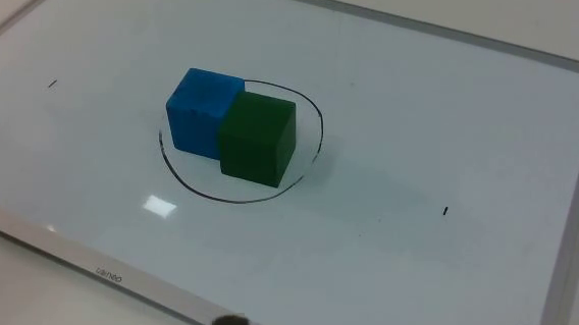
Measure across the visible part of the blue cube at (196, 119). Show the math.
Physical span: about 6.9 cm
Opposite edges: (185, 151), (213, 72)
Apparent span = sqrt((213 - 185)^2 + (151 - 72)^2) = 84 px
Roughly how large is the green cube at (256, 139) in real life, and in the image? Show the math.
Physical span: about 6.8 cm
Opposite edges: (246, 180), (267, 97)
Apparent span = sqrt((267 - 246)^2 + (180 - 97)^2) = 86 px
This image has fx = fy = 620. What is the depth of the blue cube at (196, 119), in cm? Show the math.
Distance from the camera = focal length * physical span / apparent span = 620 * 6.9 / 84 = 50.9 cm
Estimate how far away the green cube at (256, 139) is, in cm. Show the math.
Distance from the camera = focal length * physical span / apparent span = 620 * 6.8 / 86 = 49.0 cm
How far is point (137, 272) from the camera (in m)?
0.452
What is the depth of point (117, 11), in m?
0.675
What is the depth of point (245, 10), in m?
0.664
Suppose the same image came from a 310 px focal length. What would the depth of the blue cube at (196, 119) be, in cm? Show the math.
Distance from the camera = focal length * physical span / apparent span = 310 * 6.9 / 84 = 25.5 cm
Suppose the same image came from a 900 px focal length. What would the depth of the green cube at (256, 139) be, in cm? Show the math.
Distance from the camera = focal length * physical span / apparent span = 900 * 6.8 / 86 = 71.2 cm
